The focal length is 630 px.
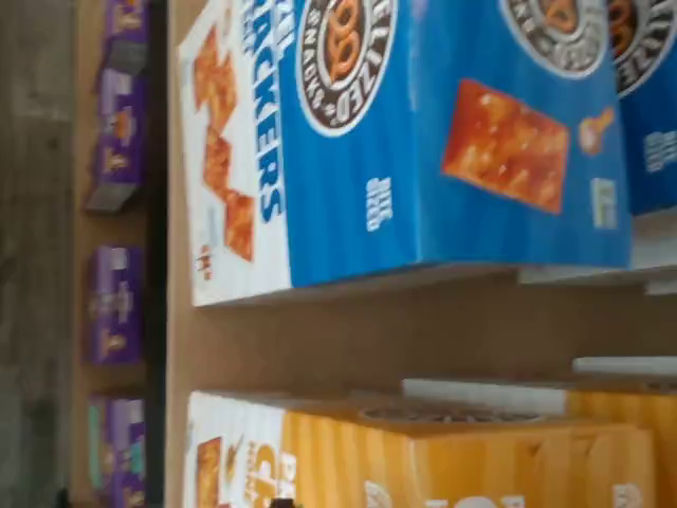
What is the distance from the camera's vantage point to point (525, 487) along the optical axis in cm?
14.1

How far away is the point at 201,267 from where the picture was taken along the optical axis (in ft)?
1.038

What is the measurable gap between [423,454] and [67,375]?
950 millimetres

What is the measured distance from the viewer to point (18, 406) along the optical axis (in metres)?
0.933

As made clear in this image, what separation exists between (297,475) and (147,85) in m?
0.287

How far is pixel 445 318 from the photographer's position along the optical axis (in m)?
0.405

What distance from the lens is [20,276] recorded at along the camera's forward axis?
955 millimetres

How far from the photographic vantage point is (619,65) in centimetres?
23.7

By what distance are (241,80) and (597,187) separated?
14.8 centimetres

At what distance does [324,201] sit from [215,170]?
0.364 feet

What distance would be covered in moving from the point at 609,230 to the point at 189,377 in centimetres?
22.8

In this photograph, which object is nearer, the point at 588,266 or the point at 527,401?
the point at 588,266

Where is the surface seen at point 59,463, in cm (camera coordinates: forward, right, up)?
(94.8, -42.5, -29.1)

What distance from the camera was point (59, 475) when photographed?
0.946 metres

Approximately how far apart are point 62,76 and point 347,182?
3.249 feet

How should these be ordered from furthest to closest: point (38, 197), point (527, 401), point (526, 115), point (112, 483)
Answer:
1. point (38, 197)
2. point (112, 483)
3. point (527, 401)
4. point (526, 115)

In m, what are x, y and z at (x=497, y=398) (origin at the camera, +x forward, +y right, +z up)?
(0.303, 0.071, -0.063)

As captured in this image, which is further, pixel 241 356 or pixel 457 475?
pixel 241 356

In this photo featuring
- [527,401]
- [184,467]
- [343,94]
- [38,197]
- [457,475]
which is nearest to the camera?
[457,475]

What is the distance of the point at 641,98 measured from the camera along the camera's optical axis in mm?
227

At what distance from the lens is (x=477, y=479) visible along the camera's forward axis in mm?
136

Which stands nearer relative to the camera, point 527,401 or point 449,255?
point 449,255

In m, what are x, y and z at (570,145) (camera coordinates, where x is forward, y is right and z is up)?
(0.164, 0.057, 0.031)
